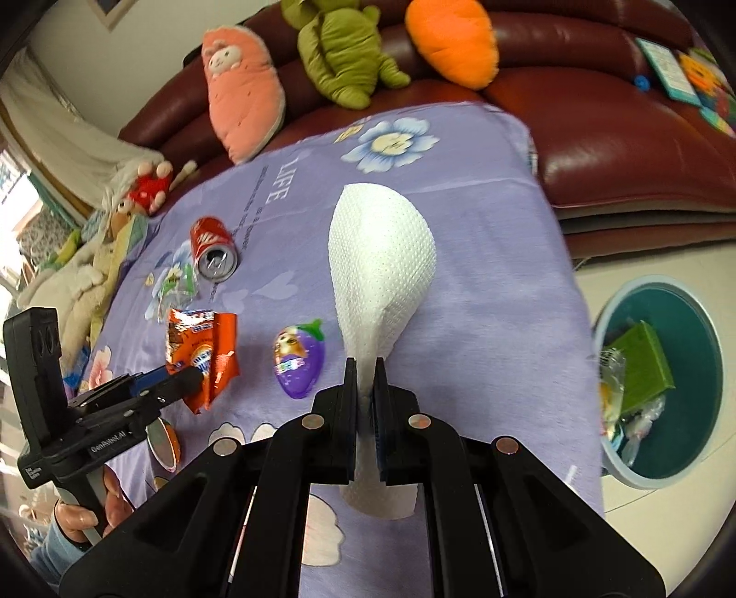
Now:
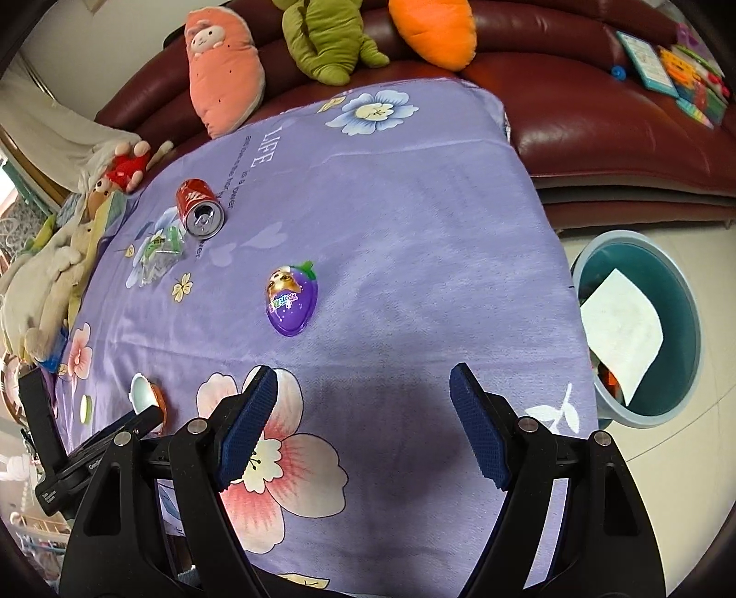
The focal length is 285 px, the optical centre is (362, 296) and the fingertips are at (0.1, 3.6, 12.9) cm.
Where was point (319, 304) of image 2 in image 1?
[326, 369]
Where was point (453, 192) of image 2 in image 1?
[472, 245]
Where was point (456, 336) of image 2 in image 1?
[463, 415]
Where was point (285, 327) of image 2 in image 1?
[291, 390]
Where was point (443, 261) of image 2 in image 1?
[456, 330]
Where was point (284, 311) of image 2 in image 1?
[290, 375]
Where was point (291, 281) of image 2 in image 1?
[297, 346]
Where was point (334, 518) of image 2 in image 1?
[329, 568]
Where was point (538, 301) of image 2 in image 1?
[553, 378]
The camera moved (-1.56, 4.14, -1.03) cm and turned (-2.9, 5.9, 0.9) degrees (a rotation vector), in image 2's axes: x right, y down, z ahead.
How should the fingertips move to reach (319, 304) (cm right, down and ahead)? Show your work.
In image 1: (326, 369)
Lens distortion: small
With the camera's turn undone = (326, 369) rotated by (2.9, -5.9, -0.9) degrees = (297, 356)
Parallax in y = 356 - 304 = 52 px
Pixels from centre = 356 - 296 = 60 px
Depth = (focal length * move down - pixels from centre * move ahead) / parallax = (285 * 4.14 - 60 * (-1.03)) / 52 = (1179.9 - (-61.8)) / 52 = 1241.7 / 52 = 23.9 cm
Right of the camera = (x - centre x) * depth / focal length = (319 - 362) * 23.9 / 285 = -3.6 cm
Down from the camera = (y - centre y) * depth / focal length = (304 - 296) * 23.9 / 285 = 0.7 cm
Offset = (right, down, depth) - fingertips = (-3.6, 0.7, 23.9) - (0.1, 3.6, 12.9) = (-3.7, -2.9, 11.0) cm
Between the fingers? no
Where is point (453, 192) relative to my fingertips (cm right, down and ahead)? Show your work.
In image 1: (472, 245)
Lens distortion: too large to triangulate
Estimated depth: about 24.8 cm
Right of the camera: about 8.6 cm
Down from the camera: about -9.9 cm
Offset = (right, down, depth) - fingertips = (8.6, -9.9, 24.8) - (0.1, 3.6, 12.9) = (8.5, -13.5, 11.9) cm
Between the fingers? no
